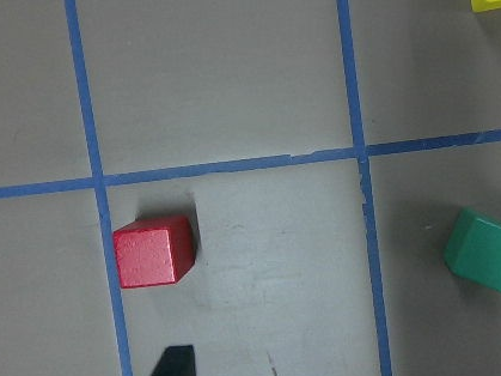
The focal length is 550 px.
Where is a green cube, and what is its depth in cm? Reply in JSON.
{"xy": [486, 252], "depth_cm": 44.9}
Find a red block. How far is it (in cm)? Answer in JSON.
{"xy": [153, 248], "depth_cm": 45.7}
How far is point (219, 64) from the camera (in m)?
0.488
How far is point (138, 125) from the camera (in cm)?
49.7
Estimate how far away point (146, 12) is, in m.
0.487
